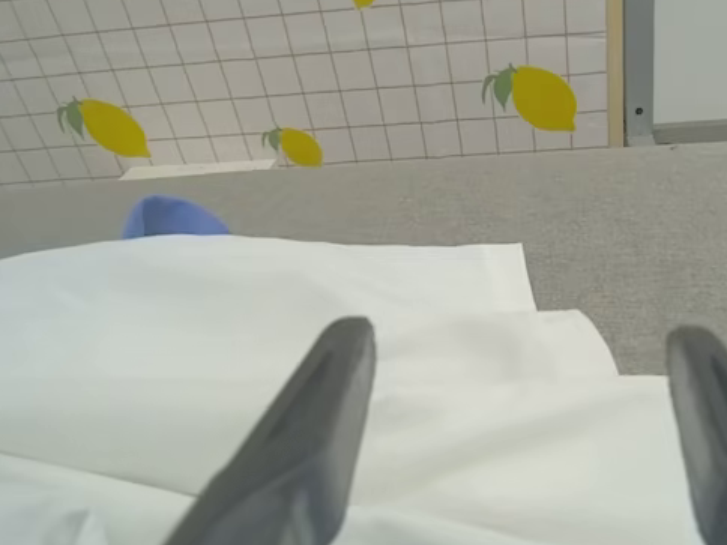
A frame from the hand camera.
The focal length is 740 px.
The camera is separated from pixel (484,520) by eight inches.
Pixel (536,90) sits thirty-six inches from the camera.
In camera coordinates, pixel (687,116) has a depth of forty inches.
Looking through the camera, pixel (494,512) is about eight inches away.
In this photo, of pixel (637,527) and pixel (102,455), the one closer to the camera is pixel (637,527).
The camera is separated from pixel (536,23) by thirty-four inches.
